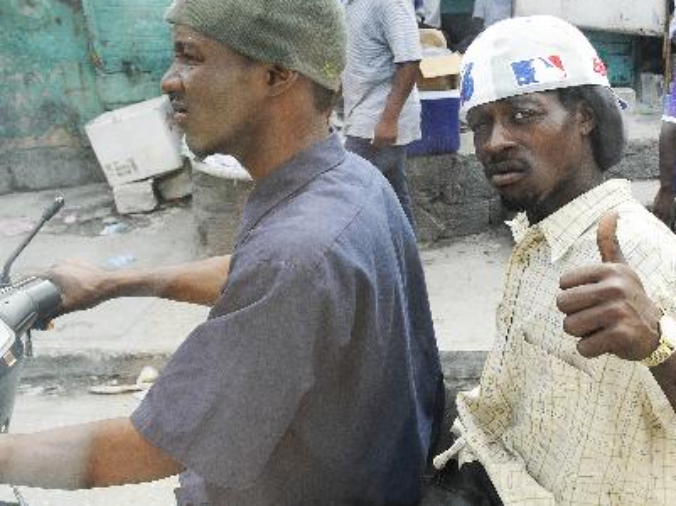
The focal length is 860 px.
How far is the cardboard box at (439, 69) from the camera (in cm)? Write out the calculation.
Endpoints: (419, 71), (459, 71)
True size ~ 26.7 cm
Size in pixels = 459 - 419 = 40 px
Distance = focal length * true size / size in pixels = 860 * 26.7 / 40 = 574.0 cm
